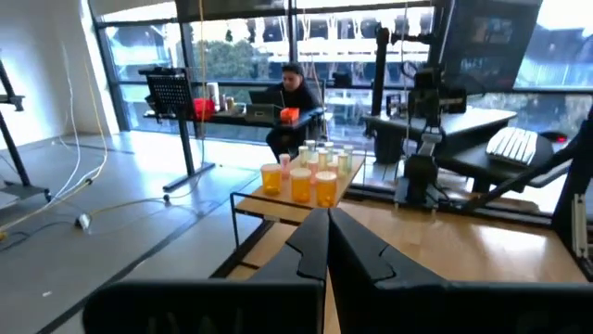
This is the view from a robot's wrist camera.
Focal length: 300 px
The camera is separated from the spot at pixel column 505, row 45 by 1.12 m.
From where the picture was taken, the spot at pixel column 157, row 78 is about 2.59 m away.
The straight-line distance between the spot at pixel column 505, row 45 and the spot at pixel column 43, row 120 is 5.28 m.
In terms of distance to the camera, between the spot at pixel column 475, row 66 and the spot at pixel column 69, row 278 the larger belongs to the spot at pixel column 69, row 278.
The spot at pixel column 131, row 15 appears at a camera distance of 4.00 m.
Looking through the camera, the spot at pixel column 554, row 58 is about 2.56 m away.
From the lens, the spot at pixel column 43, row 120 is about 4.13 m away.
The segment joining the spot at pixel column 131, row 15 and the spot at pixel column 157, row 78 has a length of 2.17 m.
